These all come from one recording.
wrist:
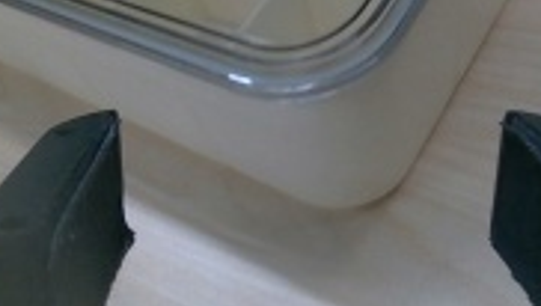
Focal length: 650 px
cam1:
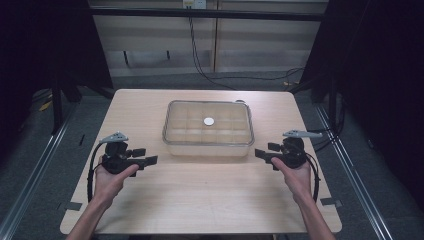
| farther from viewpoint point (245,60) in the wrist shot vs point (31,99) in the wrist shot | point (31,99) in the wrist shot |
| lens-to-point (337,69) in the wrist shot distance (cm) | 14.9 |
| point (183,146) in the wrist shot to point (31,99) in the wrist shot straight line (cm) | 8.5 |
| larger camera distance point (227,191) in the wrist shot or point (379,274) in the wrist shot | point (227,191) in the wrist shot |
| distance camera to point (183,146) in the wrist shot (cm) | 24.9 |
